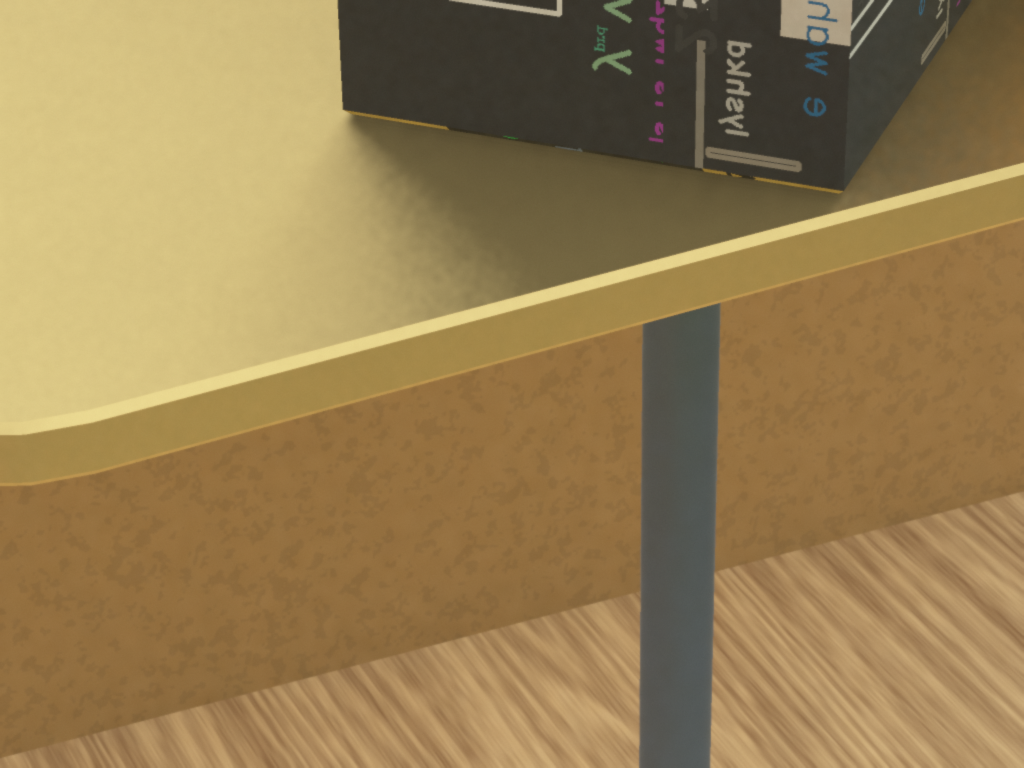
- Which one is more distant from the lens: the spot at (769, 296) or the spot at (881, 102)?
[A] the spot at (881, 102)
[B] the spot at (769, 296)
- B
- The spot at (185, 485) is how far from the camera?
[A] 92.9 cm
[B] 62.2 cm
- B
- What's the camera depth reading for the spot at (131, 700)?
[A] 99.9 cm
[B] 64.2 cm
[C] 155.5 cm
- B
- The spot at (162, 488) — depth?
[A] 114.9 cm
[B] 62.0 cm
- B
